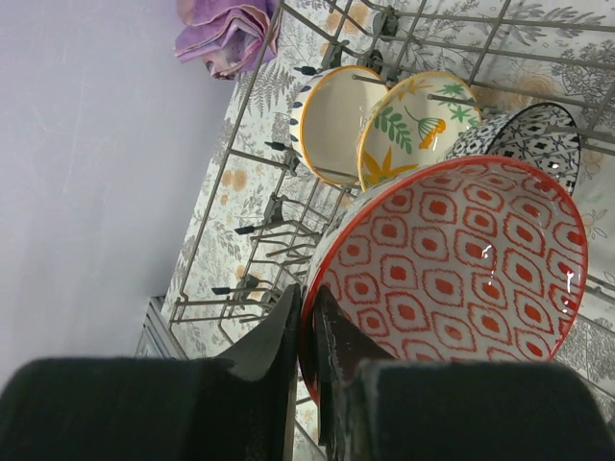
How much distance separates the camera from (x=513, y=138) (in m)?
0.280

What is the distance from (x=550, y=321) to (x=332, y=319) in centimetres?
13.3

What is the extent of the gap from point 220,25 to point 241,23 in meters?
0.035

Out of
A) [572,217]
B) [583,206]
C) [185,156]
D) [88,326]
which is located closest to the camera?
[572,217]

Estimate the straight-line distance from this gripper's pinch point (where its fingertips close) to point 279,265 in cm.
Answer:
40.5

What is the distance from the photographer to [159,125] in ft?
2.225

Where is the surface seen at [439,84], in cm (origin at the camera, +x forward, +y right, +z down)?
(29.7, 10.2, -12.0)

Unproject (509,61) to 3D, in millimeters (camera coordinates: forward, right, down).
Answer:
(351, 188, -163)

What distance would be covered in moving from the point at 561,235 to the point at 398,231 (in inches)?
2.88

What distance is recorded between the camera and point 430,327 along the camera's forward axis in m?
0.177

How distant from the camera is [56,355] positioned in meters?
0.781

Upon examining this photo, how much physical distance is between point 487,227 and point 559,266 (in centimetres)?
3.7

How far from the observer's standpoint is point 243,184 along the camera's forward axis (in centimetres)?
63.6

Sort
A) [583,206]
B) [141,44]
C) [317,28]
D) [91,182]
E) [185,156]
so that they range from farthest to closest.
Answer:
[185,156], [91,182], [141,44], [317,28], [583,206]

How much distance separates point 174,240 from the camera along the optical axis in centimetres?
81.8

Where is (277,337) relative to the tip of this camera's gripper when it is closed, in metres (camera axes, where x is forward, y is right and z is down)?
(-0.065, -0.007, 0.005)

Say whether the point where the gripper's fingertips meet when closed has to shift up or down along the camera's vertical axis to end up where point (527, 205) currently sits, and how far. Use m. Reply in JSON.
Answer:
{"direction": "up", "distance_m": 0.032}

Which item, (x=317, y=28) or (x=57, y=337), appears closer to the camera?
(x=317, y=28)

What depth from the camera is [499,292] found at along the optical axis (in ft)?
0.592

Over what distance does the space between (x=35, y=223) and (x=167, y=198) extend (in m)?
0.226

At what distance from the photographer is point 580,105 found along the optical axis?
30.7 centimetres

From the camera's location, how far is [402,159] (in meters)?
0.354

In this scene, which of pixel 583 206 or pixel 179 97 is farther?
pixel 179 97

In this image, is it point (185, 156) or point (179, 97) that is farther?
point (185, 156)

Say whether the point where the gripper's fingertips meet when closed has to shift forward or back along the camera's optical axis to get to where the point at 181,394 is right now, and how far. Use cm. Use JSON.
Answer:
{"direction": "back", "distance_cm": 11.8}

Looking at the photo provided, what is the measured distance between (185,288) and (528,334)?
26.62 inches

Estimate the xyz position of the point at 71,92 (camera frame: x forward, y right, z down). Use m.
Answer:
(0.576, -0.371, -0.221)
